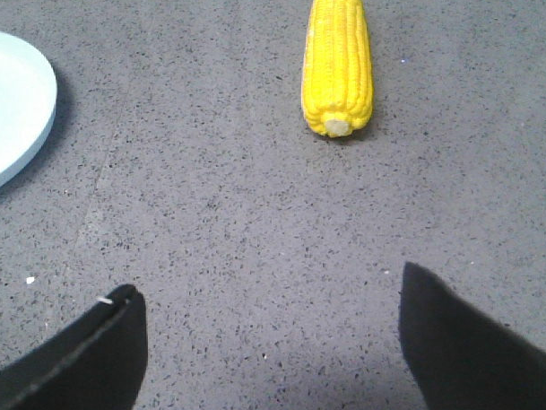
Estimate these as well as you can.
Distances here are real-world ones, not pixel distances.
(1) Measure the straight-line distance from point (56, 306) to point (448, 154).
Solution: 28.0 centimetres.
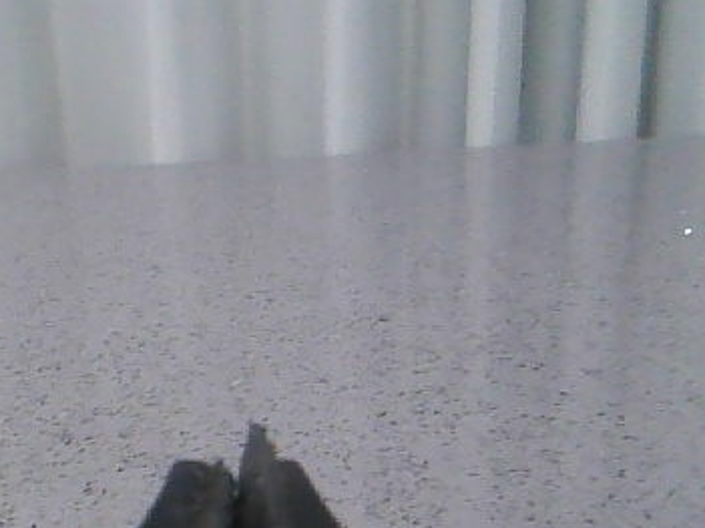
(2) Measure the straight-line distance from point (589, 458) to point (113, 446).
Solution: 15.6 centimetres.
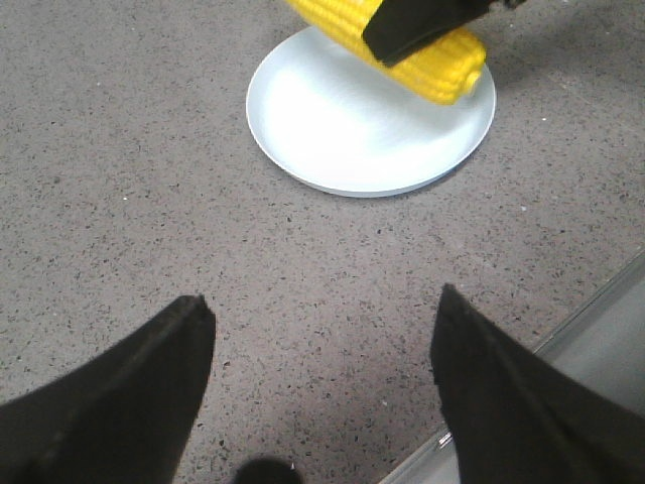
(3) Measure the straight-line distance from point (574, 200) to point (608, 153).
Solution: 4.9 centimetres.
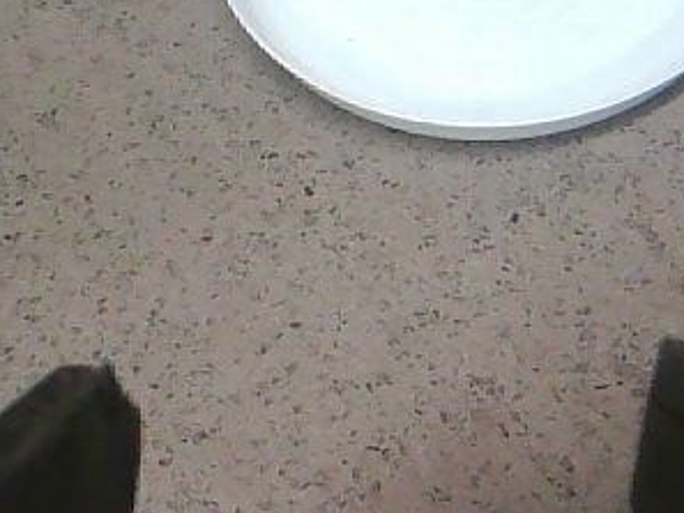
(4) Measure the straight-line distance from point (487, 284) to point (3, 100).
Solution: 16.9 centimetres.
